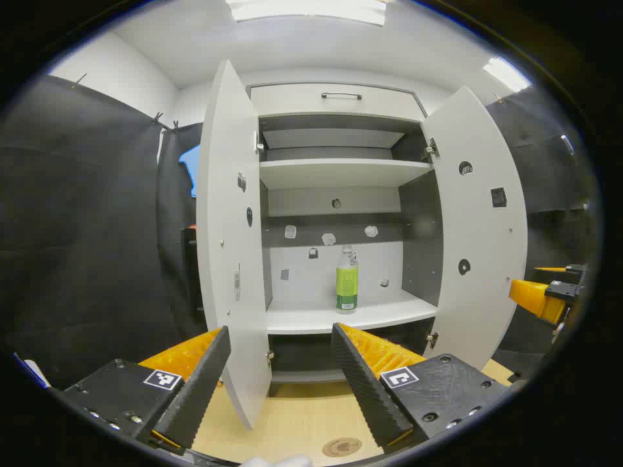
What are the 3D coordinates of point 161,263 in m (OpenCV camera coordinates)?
(-0.757, 0.176, 0.844)

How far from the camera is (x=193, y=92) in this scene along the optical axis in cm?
96.0

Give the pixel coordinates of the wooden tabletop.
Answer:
(291, 416)

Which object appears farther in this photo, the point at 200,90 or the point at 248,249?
the point at 200,90

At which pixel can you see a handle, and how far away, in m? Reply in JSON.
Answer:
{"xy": [341, 96], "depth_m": 0.449}

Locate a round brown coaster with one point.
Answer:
(341, 447)

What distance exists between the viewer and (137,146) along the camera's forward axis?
659mm

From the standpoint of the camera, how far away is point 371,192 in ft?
2.38

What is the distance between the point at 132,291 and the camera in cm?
62.2

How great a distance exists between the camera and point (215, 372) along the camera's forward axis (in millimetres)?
92

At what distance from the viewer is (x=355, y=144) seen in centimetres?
68.2

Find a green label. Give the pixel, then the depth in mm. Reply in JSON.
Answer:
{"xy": [347, 280], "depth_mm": 536}

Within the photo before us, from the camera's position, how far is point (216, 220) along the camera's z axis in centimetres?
20.7

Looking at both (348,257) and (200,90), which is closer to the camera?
(348,257)

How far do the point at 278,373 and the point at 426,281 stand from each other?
1.727 ft

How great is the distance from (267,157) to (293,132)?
0.545ft

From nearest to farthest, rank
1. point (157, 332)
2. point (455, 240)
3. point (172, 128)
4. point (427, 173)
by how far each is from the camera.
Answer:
point (455, 240)
point (427, 173)
point (157, 332)
point (172, 128)

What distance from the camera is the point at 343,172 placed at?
55.0 cm

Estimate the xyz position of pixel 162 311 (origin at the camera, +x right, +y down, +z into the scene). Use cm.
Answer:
(-74.0, 45.8, 78.2)

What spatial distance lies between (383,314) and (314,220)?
15.91 inches

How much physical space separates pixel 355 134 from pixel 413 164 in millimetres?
225
